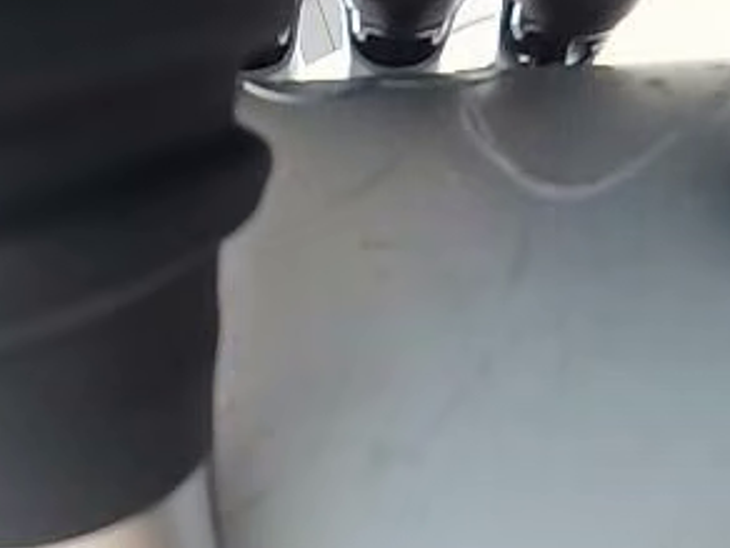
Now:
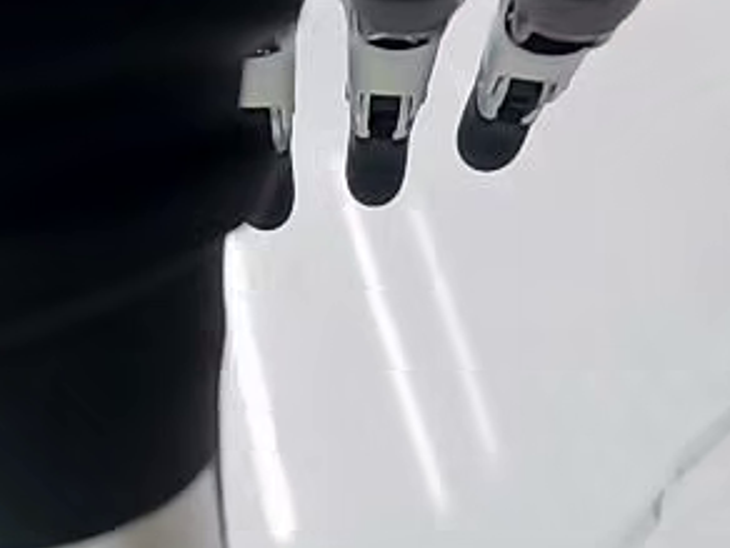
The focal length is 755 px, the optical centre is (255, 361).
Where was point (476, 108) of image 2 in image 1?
moved
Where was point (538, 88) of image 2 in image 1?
on the gripper
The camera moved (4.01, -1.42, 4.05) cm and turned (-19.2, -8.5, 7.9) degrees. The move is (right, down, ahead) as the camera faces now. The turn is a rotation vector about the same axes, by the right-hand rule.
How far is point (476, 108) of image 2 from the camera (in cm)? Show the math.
Same point in image 1: it moved, so can't triangulate
Estimated depth ≈ 18.4 cm
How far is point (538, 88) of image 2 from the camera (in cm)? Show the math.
Same point in image 1: it moves with the camera, so can't triangulate
Estimated depth ≈ 14.7 cm
